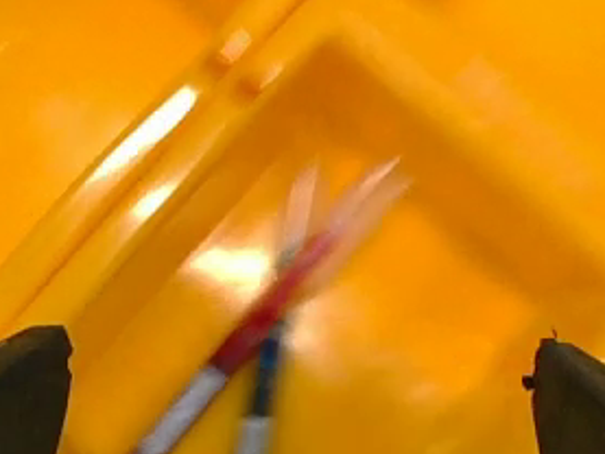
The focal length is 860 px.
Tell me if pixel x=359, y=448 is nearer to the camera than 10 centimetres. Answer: No
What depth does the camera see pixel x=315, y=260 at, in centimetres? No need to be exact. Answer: About 28 centimetres
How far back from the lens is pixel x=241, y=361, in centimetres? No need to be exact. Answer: About 27 centimetres
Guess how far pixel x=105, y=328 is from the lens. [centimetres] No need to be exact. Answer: About 25 centimetres
